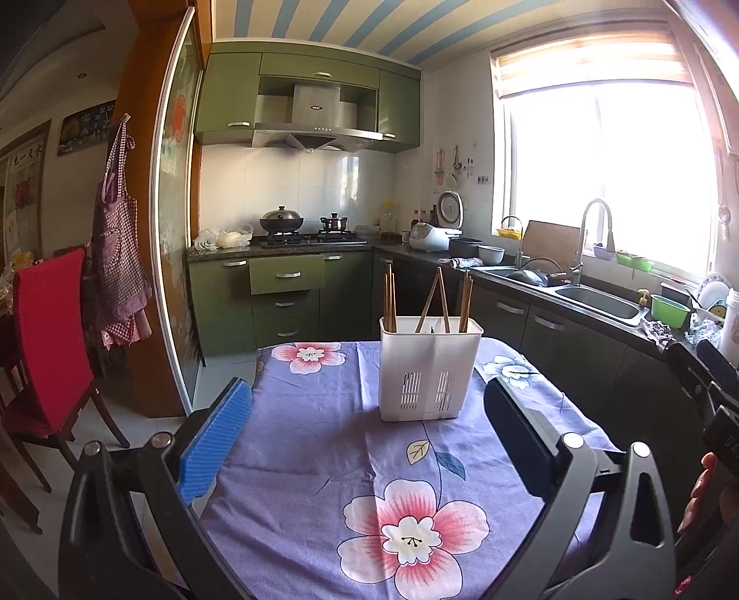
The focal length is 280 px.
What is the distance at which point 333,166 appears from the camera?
7.400 ft

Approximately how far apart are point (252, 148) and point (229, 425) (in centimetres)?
239.9

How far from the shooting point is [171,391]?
3.759ft

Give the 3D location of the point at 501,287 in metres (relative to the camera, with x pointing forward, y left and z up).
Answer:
(1.020, -0.521, 0.059)

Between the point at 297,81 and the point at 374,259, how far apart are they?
1506 mm

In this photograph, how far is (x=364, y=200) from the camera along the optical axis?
2.468 metres

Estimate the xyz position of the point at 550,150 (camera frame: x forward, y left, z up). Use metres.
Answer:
(1.270, -1.107, 0.920)

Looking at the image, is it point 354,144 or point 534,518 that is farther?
point 354,144

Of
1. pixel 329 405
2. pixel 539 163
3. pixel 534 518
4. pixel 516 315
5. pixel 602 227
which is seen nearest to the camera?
pixel 534 518

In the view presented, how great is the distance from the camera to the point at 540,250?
130.2 cm

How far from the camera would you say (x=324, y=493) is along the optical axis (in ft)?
0.925

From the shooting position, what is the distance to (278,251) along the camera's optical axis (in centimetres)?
170.2

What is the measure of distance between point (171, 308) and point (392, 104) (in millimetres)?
2132

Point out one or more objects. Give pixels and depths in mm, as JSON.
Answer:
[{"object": "brown wooden chopsticks", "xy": [390, 303], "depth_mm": 413}, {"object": "slotted utensil caddy", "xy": [427, 369], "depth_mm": 385}, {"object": "purple flowered tablecloth", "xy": [324, 439], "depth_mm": 374}]

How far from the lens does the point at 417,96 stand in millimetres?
1940

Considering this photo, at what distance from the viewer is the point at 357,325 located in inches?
84.20

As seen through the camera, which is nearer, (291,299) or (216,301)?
(216,301)

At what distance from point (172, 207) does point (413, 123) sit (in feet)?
6.259
